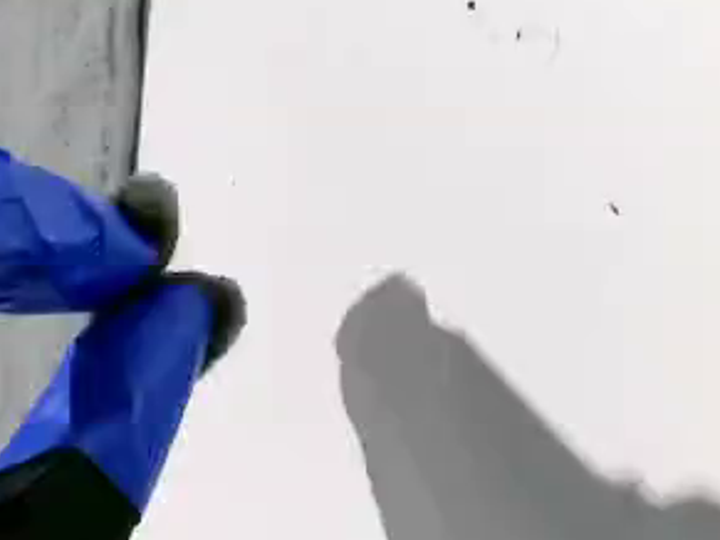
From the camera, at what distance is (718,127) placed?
0.111 meters

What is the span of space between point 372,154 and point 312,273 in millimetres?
22

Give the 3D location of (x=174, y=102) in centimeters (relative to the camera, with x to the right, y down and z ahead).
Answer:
(-3.5, -3.2, 21.0)

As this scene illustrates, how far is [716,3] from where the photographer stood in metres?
0.112

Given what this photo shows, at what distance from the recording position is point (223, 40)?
195mm

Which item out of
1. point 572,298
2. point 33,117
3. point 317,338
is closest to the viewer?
point 572,298

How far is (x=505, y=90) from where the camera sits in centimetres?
13.6

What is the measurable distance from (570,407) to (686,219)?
0.97 inches

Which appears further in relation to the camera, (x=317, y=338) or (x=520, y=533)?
(x=317, y=338)

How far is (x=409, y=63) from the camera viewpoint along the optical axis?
0.497ft

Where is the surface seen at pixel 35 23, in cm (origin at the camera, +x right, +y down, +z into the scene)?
(-8.0, -6.1, 26.9)

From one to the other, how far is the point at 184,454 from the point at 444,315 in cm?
7.5

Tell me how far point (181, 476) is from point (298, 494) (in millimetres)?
40

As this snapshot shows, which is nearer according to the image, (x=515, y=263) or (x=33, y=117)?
(x=515, y=263)

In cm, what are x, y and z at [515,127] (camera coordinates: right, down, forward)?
(1.9, -1.7, 13.4)

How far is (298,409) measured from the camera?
0.552 feet

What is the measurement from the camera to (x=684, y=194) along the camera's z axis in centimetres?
11.4

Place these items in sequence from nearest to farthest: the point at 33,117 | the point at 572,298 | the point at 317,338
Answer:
the point at 572,298
the point at 317,338
the point at 33,117

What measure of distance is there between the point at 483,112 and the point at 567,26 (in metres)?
0.016

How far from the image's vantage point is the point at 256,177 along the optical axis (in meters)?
0.183

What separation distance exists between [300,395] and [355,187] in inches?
1.28

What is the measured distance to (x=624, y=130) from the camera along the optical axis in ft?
0.396
